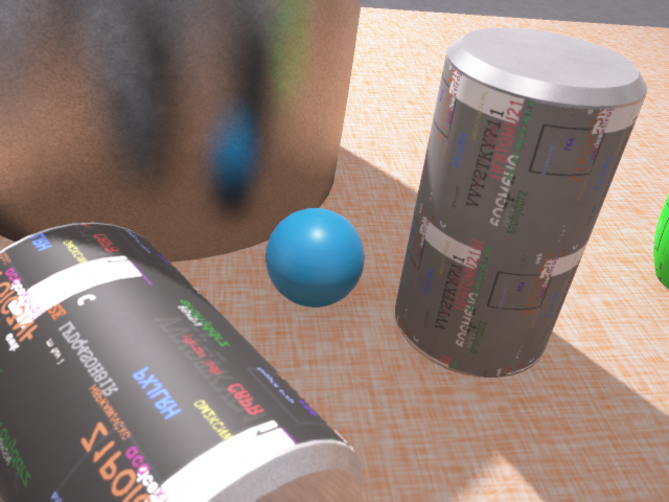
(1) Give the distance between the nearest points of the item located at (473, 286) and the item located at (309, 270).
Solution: roughly 1.7 cm
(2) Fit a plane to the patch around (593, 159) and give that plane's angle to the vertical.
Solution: roughly 0°
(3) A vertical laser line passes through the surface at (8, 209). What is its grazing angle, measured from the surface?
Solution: roughly 3°
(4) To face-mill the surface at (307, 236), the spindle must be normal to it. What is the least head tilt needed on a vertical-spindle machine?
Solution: roughly 34°
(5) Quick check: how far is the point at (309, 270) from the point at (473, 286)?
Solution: roughly 6.5 cm
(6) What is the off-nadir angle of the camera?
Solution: roughly 55°
